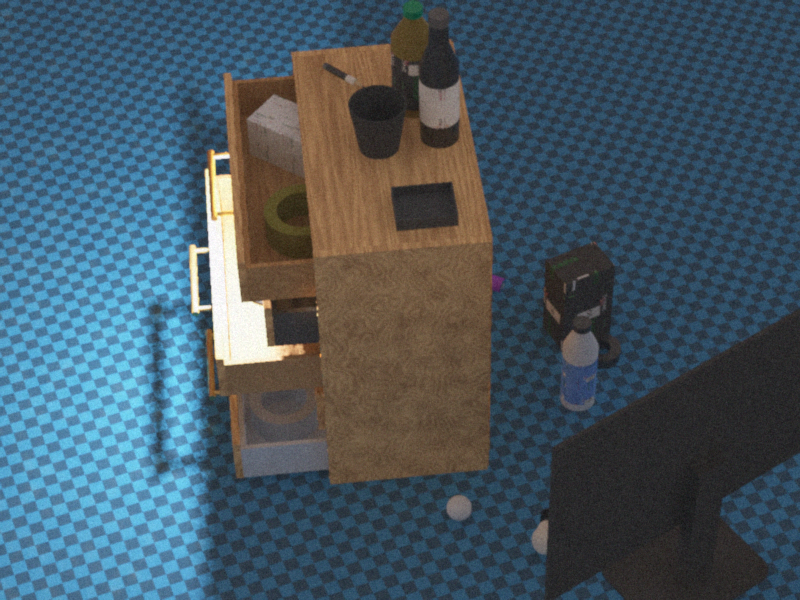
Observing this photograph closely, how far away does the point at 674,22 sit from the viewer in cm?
402.7

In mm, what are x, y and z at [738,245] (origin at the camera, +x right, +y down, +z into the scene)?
(611, -98, 3566)

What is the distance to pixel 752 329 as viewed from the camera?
341.9cm

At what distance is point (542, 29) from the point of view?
13.190ft

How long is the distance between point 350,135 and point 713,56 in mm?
1187

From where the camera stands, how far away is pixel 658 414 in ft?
8.89

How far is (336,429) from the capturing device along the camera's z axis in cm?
310.3

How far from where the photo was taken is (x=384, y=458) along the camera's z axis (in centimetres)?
316.6

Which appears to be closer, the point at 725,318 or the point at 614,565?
the point at 614,565

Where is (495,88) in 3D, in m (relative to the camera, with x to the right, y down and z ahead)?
(0.188, -0.416, 3.892)

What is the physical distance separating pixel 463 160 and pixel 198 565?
0.76 meters

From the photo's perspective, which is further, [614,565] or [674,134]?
[674,134]

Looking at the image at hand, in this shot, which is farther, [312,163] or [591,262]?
[591,262]

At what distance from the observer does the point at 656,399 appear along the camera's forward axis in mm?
2683

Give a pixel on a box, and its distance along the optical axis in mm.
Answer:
(578,291), 3305 mm

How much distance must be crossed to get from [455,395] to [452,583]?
0.953 ft

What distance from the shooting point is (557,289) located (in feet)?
10.88

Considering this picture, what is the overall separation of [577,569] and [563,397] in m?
0.50

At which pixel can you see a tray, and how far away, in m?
[424,206], 2.899 m
